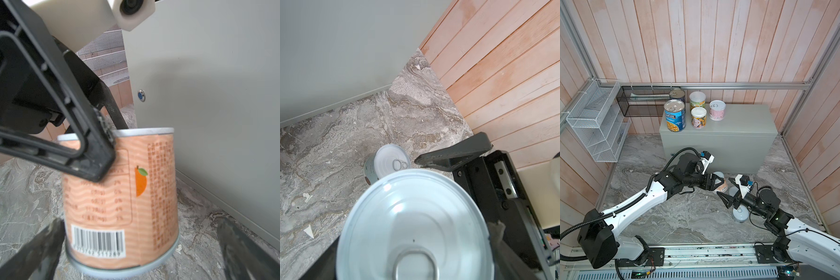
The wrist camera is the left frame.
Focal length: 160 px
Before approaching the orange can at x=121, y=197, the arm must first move one centimetre left and three centimetres up.
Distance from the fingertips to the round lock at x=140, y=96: thirty-one centimetres.
